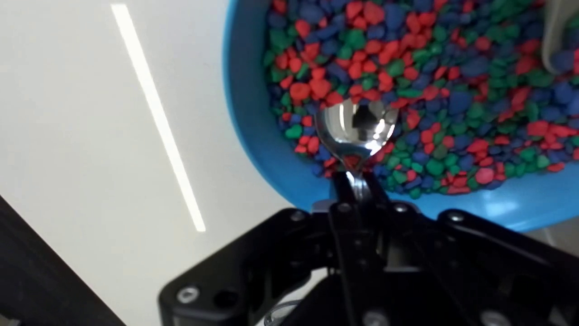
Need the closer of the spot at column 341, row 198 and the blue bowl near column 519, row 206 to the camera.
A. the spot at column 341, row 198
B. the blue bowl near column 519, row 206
A

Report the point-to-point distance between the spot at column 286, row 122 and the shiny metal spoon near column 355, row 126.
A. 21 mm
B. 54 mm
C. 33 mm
C

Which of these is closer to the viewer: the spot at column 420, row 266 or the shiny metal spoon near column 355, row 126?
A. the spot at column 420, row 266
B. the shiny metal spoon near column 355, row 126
A

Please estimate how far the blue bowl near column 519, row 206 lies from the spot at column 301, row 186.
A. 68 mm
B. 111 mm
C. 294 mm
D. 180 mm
B

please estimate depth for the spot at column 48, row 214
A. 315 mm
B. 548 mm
A

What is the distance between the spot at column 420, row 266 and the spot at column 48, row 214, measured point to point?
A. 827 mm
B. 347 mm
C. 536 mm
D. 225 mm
B

